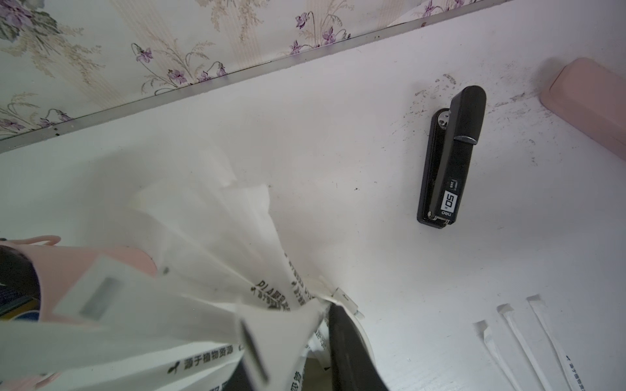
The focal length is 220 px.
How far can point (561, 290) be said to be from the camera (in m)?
0.247

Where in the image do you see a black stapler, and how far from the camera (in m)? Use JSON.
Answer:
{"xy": [450, 158], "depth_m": 0.238}

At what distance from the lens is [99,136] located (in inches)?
11.85

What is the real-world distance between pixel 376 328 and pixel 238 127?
0.287m

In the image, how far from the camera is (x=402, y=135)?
11.67 inches

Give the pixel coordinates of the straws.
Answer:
(203,270)

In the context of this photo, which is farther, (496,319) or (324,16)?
(324,16)

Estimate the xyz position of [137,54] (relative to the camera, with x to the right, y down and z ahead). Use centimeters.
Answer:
(-22.2, -16.7, 28.4)

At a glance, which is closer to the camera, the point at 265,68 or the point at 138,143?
the point at 138,143

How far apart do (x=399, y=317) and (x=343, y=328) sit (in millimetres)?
205

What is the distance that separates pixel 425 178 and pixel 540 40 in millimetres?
294

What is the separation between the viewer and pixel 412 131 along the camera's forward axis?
298 mm

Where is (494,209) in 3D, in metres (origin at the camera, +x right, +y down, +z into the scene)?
(0.228, 0.020, 0.270)

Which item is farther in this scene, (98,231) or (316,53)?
(316,53)

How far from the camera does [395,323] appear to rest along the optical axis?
241mm

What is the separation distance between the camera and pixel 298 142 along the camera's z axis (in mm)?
296

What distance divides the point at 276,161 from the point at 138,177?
18.0 centimetres

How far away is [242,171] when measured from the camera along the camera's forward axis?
11.24 inches

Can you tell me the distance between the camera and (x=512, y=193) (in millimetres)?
275
